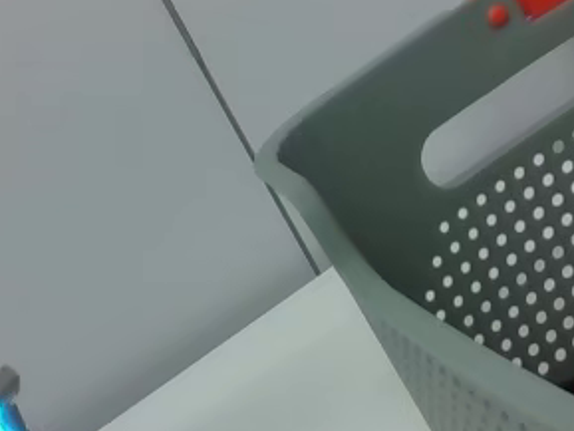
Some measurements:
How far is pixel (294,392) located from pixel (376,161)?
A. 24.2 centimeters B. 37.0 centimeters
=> A
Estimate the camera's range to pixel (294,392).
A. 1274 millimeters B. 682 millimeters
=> B
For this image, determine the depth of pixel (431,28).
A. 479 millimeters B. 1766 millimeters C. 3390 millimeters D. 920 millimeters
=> A
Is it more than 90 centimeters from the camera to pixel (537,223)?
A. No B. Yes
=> A
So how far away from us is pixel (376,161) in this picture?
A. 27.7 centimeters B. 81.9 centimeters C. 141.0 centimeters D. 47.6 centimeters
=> D
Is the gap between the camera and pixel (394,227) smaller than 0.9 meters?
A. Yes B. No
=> A
